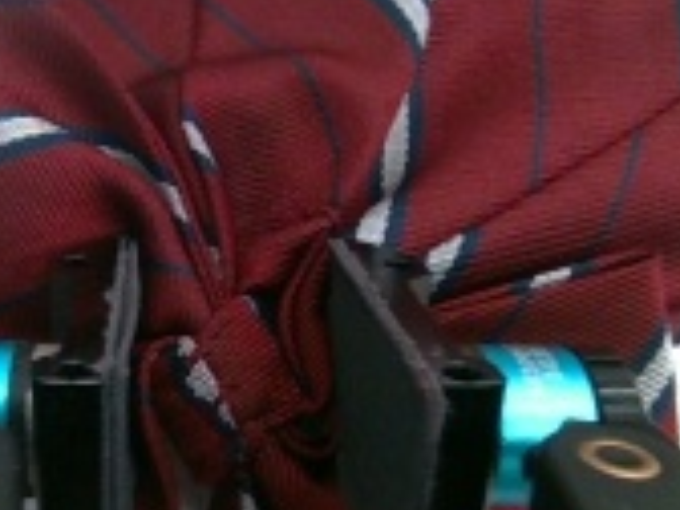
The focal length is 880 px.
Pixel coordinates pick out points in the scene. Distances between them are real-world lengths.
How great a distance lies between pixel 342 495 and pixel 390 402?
1.8 cm

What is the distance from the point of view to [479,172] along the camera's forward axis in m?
0.103

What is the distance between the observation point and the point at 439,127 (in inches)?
4.12

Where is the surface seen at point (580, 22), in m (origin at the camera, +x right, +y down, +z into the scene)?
(0.026, -0.026, 0.107)

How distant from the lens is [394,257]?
100 mm

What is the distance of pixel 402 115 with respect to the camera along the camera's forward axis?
104 mm

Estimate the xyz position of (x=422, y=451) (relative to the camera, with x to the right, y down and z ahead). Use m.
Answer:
(0.007, 0.017, 0.077)

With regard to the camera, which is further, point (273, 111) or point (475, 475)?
point (273, 111)

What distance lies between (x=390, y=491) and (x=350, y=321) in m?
0.019

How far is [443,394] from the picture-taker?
76 mm

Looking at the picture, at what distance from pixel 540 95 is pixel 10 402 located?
6.7 centimetres

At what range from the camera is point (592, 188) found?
0.338ft

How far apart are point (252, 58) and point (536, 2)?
33 mm

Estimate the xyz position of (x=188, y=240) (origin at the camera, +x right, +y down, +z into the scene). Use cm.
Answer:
(-1.7, -0.2, 9.7)

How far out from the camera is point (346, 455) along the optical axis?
0.095 metres

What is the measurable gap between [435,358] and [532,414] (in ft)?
0.033

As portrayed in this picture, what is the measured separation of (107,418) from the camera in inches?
2.85

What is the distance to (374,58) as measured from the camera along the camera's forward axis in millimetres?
103

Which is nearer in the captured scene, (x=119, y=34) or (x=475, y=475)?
(x=475, y=475)

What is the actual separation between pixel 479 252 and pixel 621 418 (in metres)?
0.025
